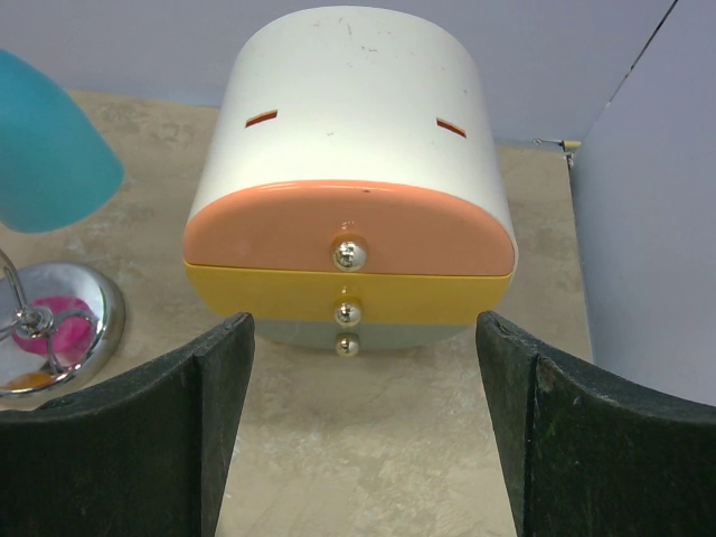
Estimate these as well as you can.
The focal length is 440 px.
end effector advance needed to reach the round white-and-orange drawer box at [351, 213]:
3.7 inches
